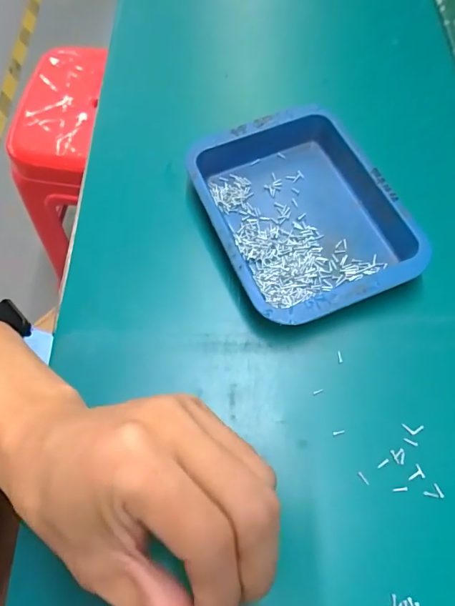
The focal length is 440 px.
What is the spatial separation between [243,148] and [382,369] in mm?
185

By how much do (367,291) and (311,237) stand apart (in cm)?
6.1

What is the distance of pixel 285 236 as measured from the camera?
0.998 ft

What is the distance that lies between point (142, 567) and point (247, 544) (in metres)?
0.04

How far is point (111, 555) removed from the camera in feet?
0.49

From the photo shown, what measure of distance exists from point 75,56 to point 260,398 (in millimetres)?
742

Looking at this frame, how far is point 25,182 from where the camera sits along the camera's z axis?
723 mm

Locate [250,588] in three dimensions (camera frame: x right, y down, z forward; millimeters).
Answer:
(8, 96, 148)

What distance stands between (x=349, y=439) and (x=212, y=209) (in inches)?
6.66

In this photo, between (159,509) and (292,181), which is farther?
(292,181)

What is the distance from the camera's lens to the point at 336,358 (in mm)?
271

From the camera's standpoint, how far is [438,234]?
0.33m

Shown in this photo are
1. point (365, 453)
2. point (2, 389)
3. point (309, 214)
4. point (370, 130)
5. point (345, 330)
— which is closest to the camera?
point (2, 389)

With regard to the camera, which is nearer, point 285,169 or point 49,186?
point 285,169

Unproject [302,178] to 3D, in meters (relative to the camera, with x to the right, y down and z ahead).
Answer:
(0.055, -0.093, 0.325)

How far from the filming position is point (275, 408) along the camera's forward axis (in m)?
0.26

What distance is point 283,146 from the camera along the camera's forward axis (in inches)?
13.22

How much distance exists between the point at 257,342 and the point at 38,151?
58.3 centimetres

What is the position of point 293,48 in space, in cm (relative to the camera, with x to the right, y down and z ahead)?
(17.3, -66.8, 114.7)

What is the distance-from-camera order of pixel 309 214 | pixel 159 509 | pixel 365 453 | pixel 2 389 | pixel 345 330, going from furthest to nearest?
pixel 309 214
pixel 345 330
pixel 365 453
pixel 2 389
pixel 159 509

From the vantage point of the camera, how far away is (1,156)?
3.880ft

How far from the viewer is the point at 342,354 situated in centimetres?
27.1

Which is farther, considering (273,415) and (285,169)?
(285,169)
